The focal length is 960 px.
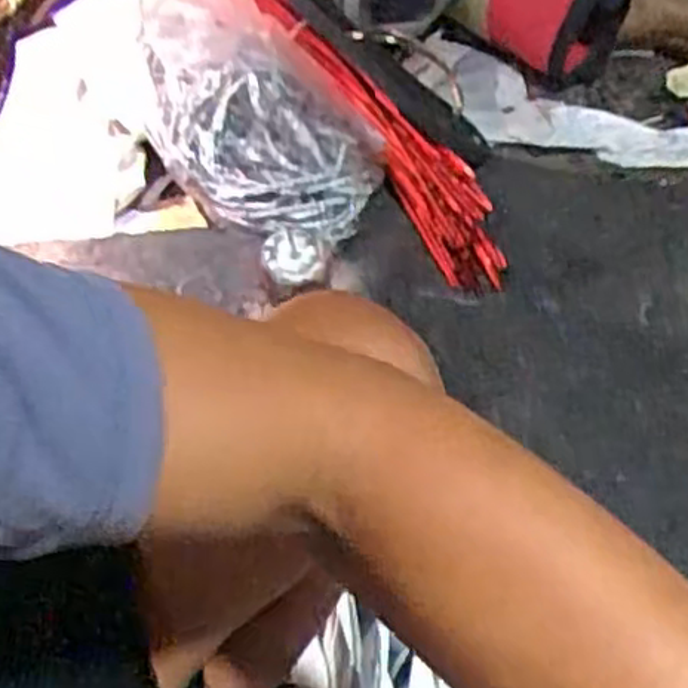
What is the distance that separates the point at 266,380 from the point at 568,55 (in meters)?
0.861

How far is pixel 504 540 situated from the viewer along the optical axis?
0.278 meters

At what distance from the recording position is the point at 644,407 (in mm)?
894

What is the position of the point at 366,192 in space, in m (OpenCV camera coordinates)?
(0.022, -0.148, 0.934)

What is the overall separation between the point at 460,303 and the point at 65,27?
20.18 inches

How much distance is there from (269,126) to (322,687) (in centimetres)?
51.6

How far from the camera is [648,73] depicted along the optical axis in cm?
107.5

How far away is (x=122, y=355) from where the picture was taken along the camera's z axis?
264mm

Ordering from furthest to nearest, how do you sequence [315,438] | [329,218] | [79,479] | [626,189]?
[626,189] > [329,218] > [315,438] > [79,479]

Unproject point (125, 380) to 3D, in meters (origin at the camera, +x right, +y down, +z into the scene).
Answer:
(-0.059, 0.010, 0.264)

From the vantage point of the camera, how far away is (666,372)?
2.919 ft

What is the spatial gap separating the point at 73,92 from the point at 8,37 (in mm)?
98

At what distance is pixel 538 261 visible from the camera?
927mm

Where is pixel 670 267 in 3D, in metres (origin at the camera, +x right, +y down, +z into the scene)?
(0.316, -0.074, 0.917)

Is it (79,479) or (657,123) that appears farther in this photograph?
(657,123)

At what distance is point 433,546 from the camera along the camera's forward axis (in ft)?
0.919

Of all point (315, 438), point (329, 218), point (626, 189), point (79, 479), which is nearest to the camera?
point (79, 479)

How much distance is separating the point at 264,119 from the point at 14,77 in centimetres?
27.7

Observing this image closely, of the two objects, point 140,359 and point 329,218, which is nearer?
point 140,359

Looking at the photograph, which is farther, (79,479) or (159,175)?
(159,175)

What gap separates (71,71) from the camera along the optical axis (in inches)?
38.76

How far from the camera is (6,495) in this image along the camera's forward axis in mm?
252

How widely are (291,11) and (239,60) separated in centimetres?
13.1
